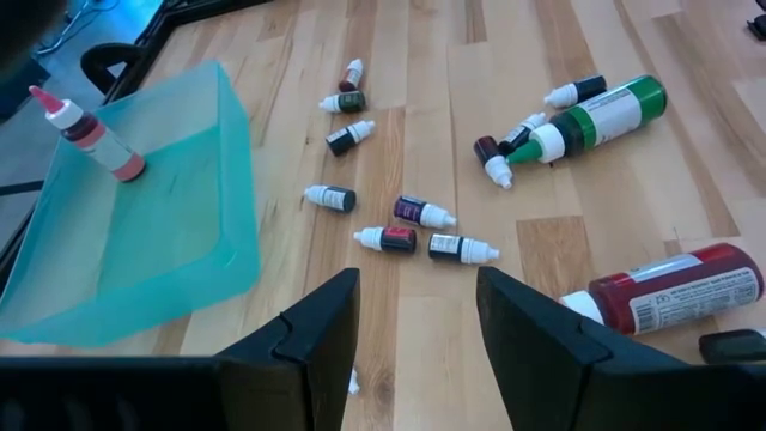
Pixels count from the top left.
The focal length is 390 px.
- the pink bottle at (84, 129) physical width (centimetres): 3
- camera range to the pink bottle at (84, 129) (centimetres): 38
